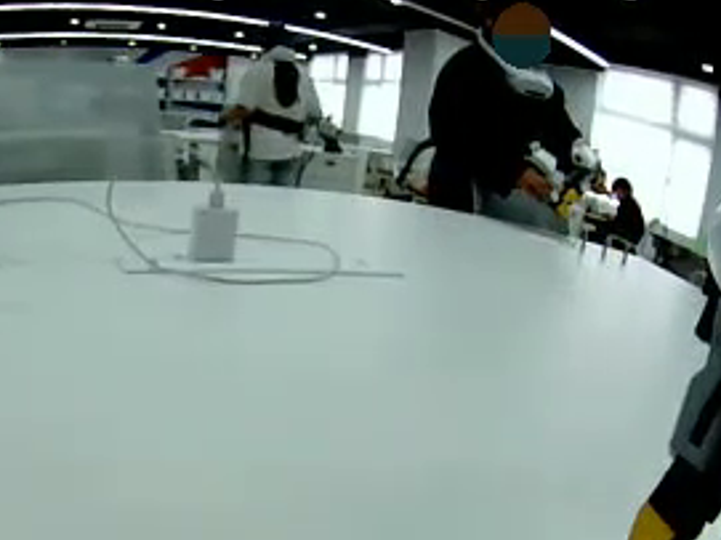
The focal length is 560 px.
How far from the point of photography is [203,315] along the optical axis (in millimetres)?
417

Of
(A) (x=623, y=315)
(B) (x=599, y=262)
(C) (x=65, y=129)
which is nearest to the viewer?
(A) (x=623, y=315)

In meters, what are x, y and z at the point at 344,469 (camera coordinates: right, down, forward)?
(-0.006, 0.094, 0.258)

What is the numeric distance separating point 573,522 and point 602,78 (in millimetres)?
7111

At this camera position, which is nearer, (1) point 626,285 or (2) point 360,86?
(1) point 626,285

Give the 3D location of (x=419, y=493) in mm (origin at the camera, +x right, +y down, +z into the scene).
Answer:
(31, 103, 254)

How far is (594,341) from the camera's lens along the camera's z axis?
0.615 m

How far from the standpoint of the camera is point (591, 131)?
20.902 ft

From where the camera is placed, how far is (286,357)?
0.370 m

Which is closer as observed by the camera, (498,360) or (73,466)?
(73,466)

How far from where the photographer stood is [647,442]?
38.5cm

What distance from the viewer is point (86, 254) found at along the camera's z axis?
1.741 ft

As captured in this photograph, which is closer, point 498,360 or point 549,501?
point 549,501

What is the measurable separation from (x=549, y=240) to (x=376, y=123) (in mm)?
5222

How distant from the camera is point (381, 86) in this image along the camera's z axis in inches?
254.78

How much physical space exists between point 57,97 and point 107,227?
603mm

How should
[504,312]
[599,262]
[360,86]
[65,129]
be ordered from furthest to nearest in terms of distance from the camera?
[360,86] > [599,262] > [65,129] > [504,312]

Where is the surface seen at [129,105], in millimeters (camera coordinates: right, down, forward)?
(-476, -389, 1146)

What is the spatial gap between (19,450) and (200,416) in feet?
0.315

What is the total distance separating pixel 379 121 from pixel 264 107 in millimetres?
3802

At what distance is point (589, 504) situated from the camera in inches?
11.08

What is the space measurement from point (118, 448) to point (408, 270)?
0.510 meters

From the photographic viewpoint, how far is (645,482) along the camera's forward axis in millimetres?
323
